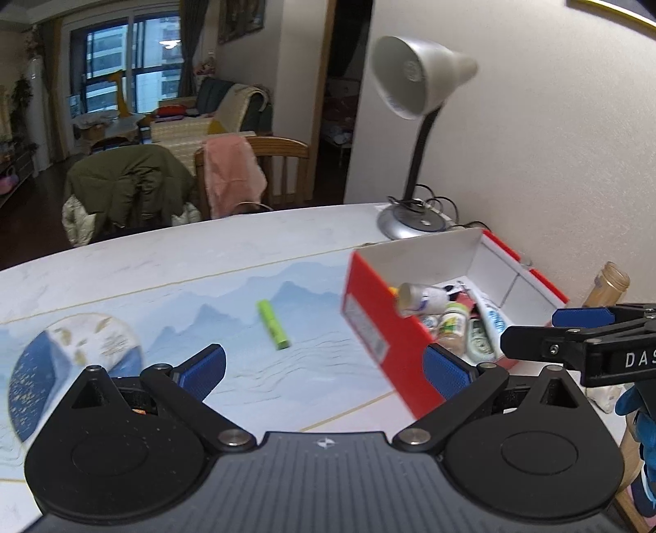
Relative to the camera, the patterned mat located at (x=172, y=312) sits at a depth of 16.4 inches.
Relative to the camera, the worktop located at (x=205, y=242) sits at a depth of 22.1 inches.
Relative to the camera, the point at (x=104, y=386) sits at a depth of 2.8 inches.
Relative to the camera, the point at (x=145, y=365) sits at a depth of 13.3 inches.
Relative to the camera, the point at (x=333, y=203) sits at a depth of 98.4 inches.
